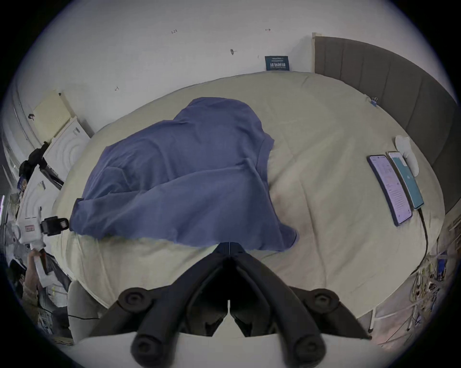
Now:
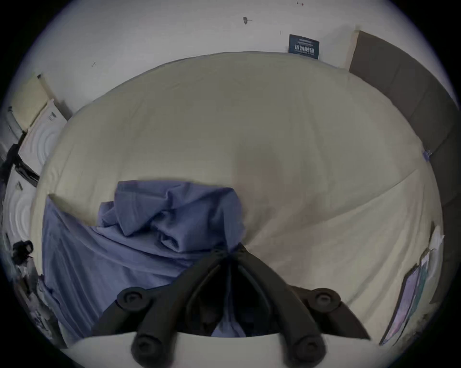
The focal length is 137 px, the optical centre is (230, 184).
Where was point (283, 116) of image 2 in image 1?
[254, 104]
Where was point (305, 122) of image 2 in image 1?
[264, 104]
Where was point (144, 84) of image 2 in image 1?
[172, 103]
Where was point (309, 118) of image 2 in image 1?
[266, 102]
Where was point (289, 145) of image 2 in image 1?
[255, 111]
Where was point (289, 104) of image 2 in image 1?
[257, 99]
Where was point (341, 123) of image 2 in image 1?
[285, 100]
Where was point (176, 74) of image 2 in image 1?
[194, 96]
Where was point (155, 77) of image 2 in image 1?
[178, 99]
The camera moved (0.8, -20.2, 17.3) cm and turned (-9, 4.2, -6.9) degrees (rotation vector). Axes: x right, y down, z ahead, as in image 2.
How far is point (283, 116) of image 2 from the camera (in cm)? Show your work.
Same point in image 1: (254, 104)
Lens distortion: too large to triangulate
Depth ≈ 16.4 cm
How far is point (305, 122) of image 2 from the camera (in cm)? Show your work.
Same point in image 1: (264, 104)
Lens distortion: too large to triangulate
Depth ≈ 15.8 cm
